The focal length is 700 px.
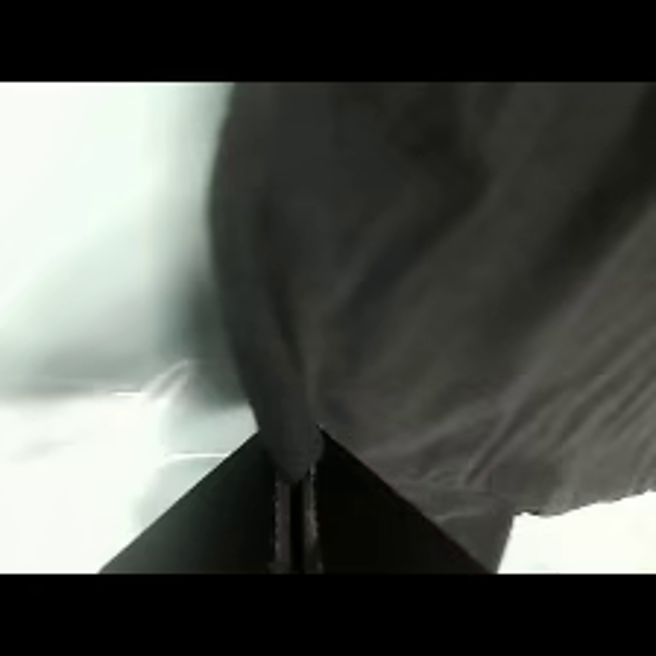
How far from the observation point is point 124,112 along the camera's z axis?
10.9 centimetres

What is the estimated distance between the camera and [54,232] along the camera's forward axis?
115 mm

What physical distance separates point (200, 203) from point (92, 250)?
0.021 m

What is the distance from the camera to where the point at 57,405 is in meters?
0.139

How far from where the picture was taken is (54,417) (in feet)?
0.461

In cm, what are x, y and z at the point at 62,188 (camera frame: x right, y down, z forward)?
(-3.8, -2.4, 11.1)

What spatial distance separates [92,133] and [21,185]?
13 mm

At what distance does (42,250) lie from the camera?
4.55 inches

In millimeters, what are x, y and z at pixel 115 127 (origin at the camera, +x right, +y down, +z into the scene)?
(-30, -33, 109)

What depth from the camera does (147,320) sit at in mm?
137

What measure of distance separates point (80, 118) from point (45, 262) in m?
0.025

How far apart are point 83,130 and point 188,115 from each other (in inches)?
0.69

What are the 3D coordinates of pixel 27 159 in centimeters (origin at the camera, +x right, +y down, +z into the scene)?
(-4.1, -2.7, 10.5)

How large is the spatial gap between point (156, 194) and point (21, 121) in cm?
2.6

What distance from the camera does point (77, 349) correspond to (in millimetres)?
133

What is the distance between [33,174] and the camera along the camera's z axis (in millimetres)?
106

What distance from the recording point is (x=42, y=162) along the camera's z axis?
10.6 cm
